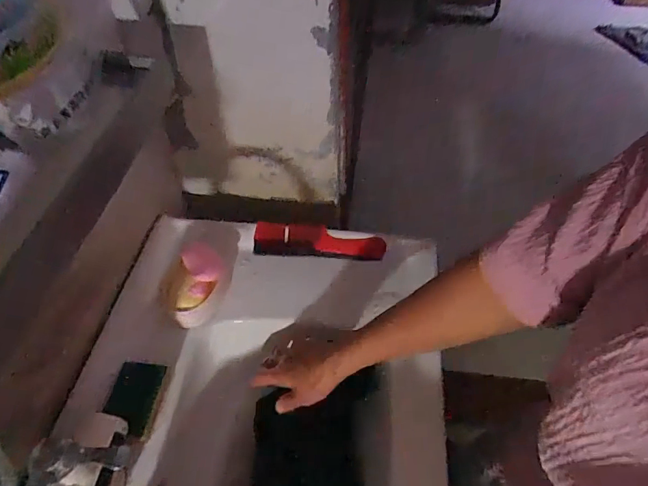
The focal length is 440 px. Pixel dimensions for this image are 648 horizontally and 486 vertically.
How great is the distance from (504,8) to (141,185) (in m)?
2.34

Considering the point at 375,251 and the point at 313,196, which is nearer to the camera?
the point at 375,251

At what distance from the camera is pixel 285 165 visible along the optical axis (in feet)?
2.41

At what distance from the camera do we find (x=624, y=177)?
0.30 meters

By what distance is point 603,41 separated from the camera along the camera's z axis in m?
2.22

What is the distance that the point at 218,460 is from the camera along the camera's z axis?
1.995 feet

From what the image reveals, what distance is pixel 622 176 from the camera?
29.9 centimetres

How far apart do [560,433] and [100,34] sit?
25.92 inches

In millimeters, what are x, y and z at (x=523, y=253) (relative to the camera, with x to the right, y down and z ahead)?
(170, 9, 371)

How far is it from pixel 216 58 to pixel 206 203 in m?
0.30

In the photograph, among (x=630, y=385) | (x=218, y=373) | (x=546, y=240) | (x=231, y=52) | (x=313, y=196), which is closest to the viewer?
(x=630, y=385)

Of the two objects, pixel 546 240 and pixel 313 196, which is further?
pixel 313 196

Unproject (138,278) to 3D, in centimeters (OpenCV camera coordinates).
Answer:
(-28.4, 5.4, 66.5)

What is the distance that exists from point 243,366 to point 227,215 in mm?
304

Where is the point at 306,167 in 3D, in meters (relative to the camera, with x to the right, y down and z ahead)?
(-0.030, -0.128, 0.733)

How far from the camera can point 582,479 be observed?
28.6 centimetres

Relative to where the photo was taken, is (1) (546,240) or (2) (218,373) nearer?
(1) (546,240)

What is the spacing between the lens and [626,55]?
7.391 feet

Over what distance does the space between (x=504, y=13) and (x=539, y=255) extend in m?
2.44

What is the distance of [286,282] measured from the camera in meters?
0.69

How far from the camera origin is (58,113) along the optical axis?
376 mm

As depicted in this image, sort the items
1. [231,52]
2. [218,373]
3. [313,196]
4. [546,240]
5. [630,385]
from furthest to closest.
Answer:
[313,196], [218,373], [231,52], [546,240], [630,385]

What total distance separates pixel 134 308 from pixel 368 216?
148.8cm
